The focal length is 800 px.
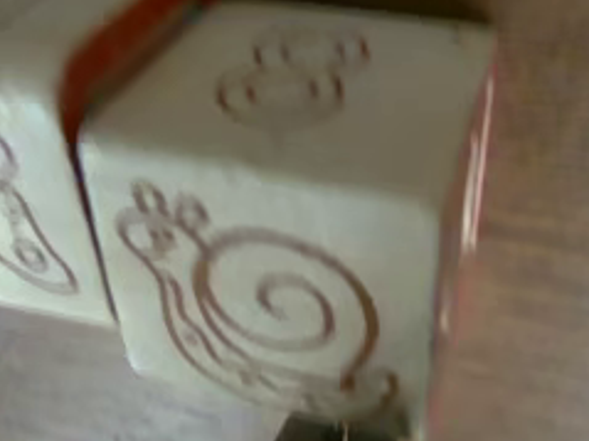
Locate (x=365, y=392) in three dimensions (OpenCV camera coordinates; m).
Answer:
(0.006, 0.015, 0.072)

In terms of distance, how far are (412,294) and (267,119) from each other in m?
0.019

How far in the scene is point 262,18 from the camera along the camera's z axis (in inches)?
3.17

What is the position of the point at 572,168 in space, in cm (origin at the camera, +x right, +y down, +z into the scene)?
(3.0, -0.6, 8.5)

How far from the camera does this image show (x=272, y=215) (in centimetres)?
6.3

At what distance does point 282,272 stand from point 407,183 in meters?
0.013

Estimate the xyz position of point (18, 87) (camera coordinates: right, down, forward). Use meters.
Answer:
(-0.022, -0.011, 0.065)

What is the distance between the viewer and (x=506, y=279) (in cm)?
9.7

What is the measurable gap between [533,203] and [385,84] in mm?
29

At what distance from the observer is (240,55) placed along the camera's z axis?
0.075m

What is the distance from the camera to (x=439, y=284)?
63 mm

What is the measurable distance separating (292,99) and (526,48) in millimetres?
26

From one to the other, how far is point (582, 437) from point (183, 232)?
0.230 ft

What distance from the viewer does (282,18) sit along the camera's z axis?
0.264 feet

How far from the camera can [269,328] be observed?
0.231 ft

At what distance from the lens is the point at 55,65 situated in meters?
0.066

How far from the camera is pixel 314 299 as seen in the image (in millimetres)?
67
